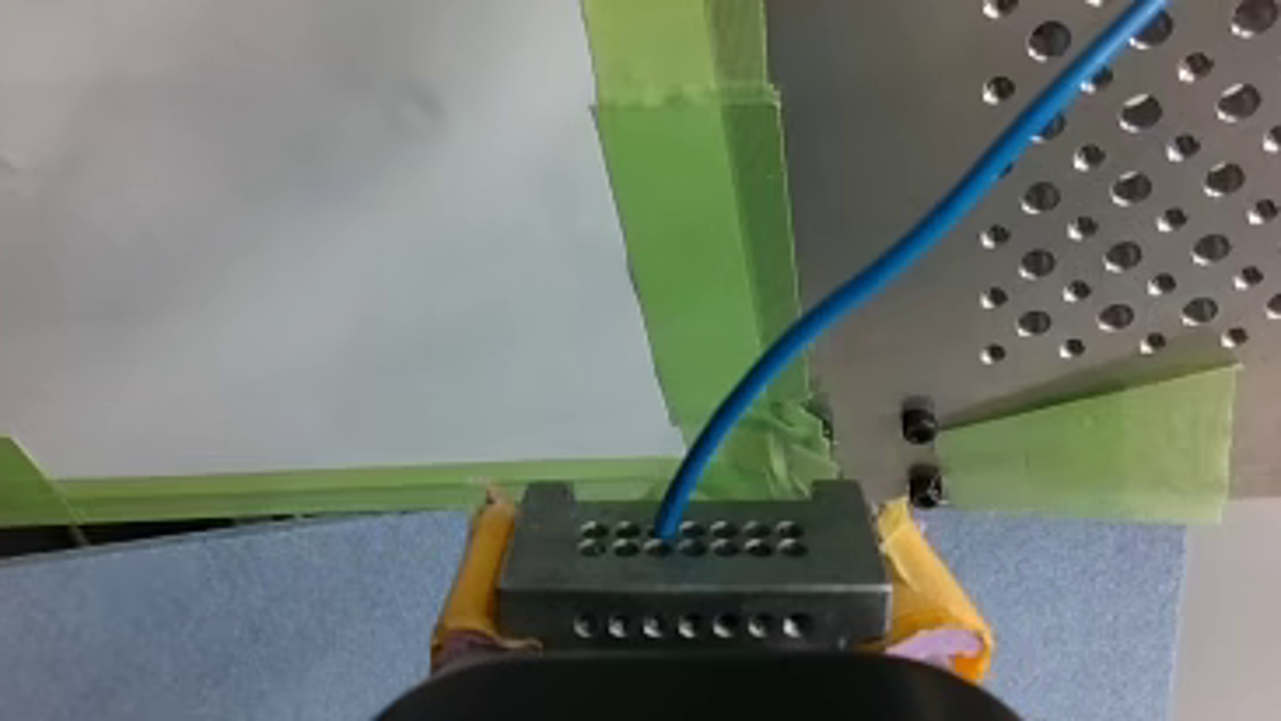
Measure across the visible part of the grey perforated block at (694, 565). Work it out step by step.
Actual span: about 4.2 cm
Endpoints: (502, 565), (883, 565)
Span in pixels = 883 - 502 = 381 px
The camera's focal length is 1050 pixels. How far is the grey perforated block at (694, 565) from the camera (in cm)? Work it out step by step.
Distance from the camera = focal length * actual span / span in pixels = 1050 * 4.2 / 381 = 11.6 cm
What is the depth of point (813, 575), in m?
0.112
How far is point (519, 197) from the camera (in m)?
0.272
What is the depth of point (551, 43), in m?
0.239
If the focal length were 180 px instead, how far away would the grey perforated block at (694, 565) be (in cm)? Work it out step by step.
Distance from the camera = focal length * actual span / span in pixels = 180 * 4.2 / 381 = 2.0 cm
